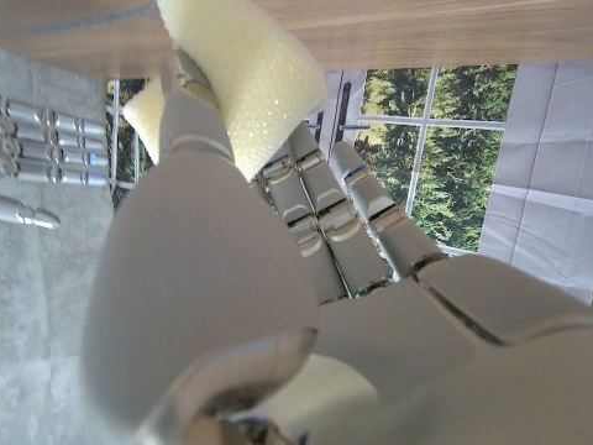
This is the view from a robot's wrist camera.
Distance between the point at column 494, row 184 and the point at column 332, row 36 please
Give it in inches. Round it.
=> About 13in
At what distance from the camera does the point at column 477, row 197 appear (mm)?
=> About 473mm
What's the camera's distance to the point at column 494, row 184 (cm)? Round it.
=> About 46cm
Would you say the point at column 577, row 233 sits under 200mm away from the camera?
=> No
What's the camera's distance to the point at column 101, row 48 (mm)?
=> About 552mm
